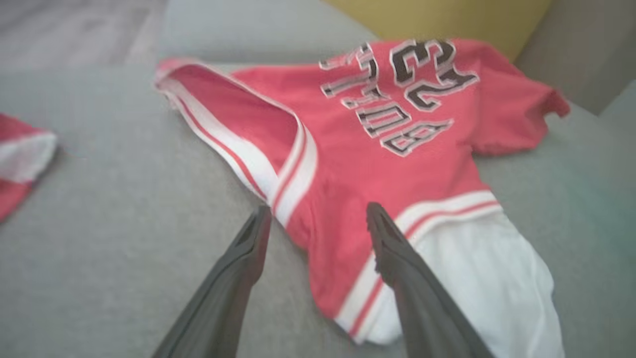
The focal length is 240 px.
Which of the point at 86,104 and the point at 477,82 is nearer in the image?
the point at 86,104

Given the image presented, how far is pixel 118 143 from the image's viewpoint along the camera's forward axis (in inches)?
7.02

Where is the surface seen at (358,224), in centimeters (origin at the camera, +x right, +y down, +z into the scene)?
(2.5, 2.1, 14.8)

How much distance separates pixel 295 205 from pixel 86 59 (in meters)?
1.474

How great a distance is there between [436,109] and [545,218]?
5.38 inches

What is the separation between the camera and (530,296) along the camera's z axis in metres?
0.128

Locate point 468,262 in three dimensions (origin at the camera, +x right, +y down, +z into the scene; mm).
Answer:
(81, 39, 129)

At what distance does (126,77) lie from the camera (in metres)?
0.257

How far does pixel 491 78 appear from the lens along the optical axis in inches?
10.79

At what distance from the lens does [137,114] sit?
20.7 centimetres

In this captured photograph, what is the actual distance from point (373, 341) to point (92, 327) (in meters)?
0.131

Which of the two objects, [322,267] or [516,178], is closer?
[322,267]

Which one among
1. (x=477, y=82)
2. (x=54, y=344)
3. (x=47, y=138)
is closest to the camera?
(x=54, y=344)

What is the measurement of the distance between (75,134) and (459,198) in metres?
0.287

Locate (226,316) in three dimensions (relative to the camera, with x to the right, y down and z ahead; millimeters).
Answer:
(-24, 34, 63)

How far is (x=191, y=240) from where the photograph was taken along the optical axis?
0.449 feet

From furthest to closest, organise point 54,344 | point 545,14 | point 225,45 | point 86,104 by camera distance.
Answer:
point 545,14 → point 225,45 → point 86,104 → point 54,344

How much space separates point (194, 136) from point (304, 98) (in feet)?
0.330

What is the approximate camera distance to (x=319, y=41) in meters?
0.536

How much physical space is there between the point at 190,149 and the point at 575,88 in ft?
2.745

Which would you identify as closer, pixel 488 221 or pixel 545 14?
pixel 488 221

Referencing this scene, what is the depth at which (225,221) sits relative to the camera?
5.83 inches

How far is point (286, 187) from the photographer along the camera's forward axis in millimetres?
143
